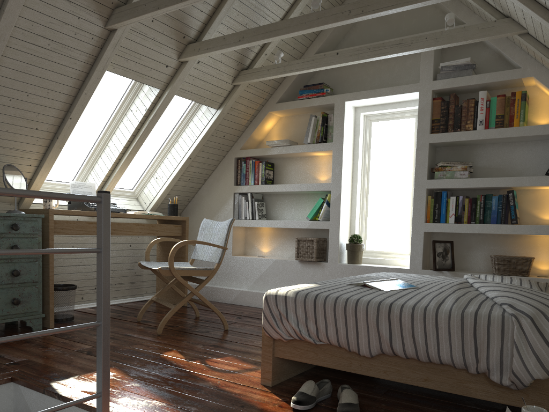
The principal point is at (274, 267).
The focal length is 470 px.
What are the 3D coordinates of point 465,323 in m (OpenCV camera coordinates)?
(0.66, 0.19, 1.62)

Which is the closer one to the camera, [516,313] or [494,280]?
[516,313]

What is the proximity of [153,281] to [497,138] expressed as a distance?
3.24 metres

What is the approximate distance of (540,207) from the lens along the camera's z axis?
3.29 metres

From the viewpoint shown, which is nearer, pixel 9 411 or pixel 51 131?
pixel 9 411

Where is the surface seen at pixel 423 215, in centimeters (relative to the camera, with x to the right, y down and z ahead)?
(112, -38, 353)

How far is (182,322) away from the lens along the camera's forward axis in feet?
11.7

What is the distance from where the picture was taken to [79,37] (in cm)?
276

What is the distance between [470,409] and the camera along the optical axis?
1.96 meters

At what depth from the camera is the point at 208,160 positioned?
443cm

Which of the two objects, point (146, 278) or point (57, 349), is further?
point (146, 278)

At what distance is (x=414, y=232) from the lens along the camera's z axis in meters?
3.58

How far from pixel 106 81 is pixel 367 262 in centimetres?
247

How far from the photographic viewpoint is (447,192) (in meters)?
3.47

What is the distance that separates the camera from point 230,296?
449 centimetres

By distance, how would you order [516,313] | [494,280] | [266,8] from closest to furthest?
[516,313], [494,280], [266,8]

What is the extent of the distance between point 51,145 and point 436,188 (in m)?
2.74

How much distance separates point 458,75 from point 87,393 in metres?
3.15

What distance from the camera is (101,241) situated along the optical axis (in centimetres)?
158

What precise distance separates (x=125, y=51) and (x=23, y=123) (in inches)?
31.2

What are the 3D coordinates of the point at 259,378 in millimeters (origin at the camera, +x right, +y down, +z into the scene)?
(-71, 532, 2259)

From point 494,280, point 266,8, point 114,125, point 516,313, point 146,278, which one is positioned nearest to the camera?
point 516,313

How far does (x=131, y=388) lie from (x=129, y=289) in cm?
248
